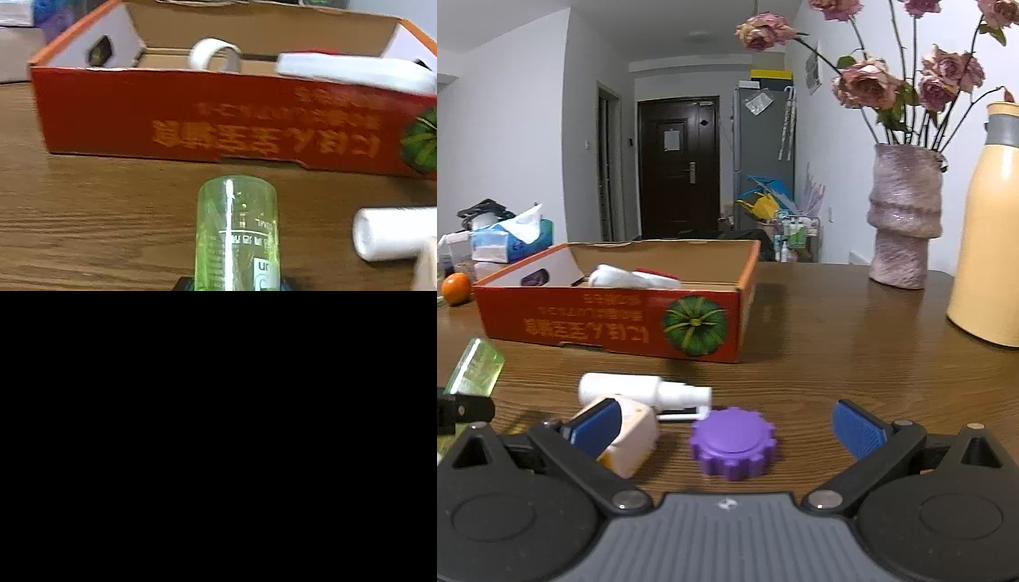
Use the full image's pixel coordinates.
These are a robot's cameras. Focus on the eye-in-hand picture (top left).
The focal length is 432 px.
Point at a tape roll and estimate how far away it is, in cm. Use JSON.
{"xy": [214, 50], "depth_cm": 37.9}
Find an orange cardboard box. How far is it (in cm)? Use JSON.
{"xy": [259, 136], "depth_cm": 28.6}
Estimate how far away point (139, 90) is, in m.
0.266
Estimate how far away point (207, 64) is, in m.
0.382
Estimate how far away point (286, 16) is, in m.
0.452
